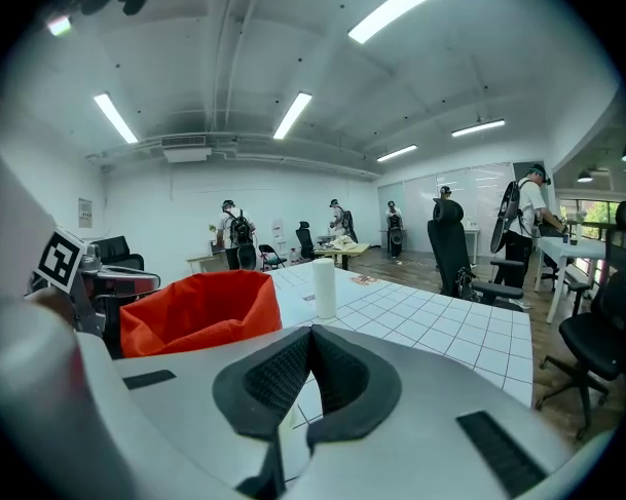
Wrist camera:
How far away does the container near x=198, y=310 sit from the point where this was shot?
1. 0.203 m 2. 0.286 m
1. 0.203 m
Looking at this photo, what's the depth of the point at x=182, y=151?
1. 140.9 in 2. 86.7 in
2. 86.7 in
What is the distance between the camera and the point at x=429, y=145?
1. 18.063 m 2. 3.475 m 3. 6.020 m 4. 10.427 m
2. 3.475 m
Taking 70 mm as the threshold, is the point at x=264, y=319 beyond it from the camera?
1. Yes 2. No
1. Yes
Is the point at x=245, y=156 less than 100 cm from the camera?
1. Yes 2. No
2. No
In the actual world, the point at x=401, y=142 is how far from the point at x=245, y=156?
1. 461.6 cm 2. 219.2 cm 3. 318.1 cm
1. 461.6 cm
